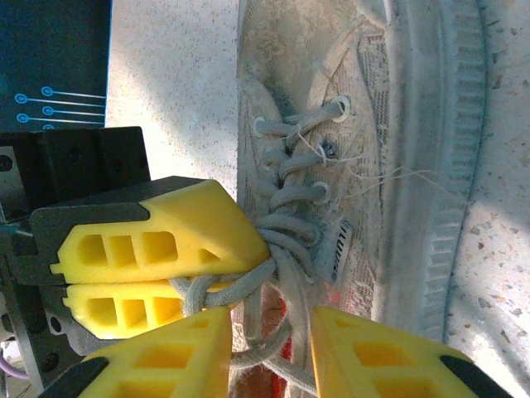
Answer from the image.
1. Are you pointing at the sneaker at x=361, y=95 closely enough that the miss is under 2 in?
no
2. How far ahead, along the approach direction, is the sneaker from the gripper fingers in inches?
1.5 in
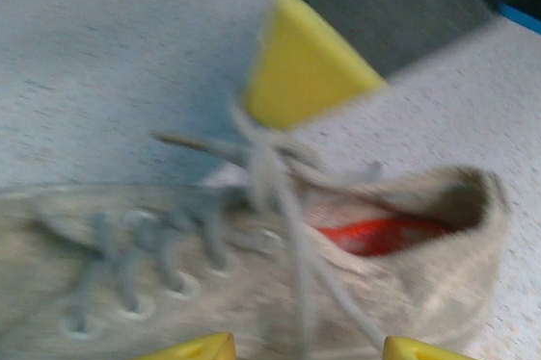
3. How far ahead, along the approach direction, is the shoe from the gripper fingers in inches?
1.6 in
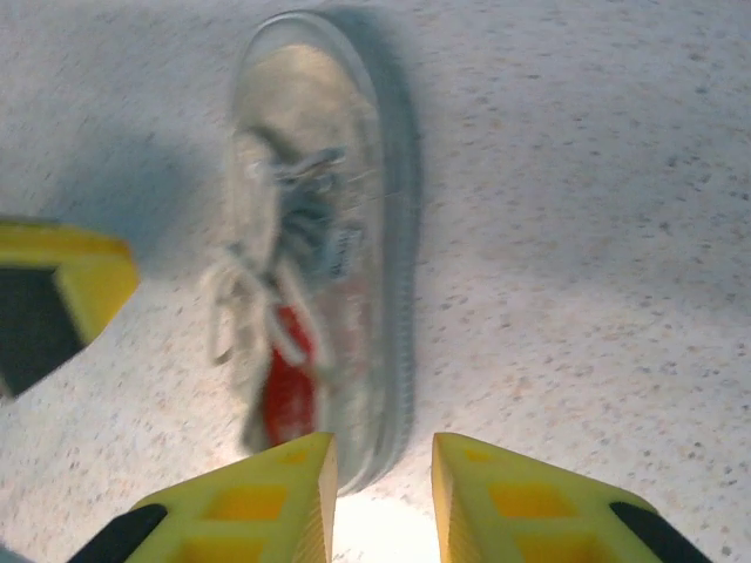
4. How far ahead, along the approach direction, is the shoe from the gripper fingers in inches?
4.5 in
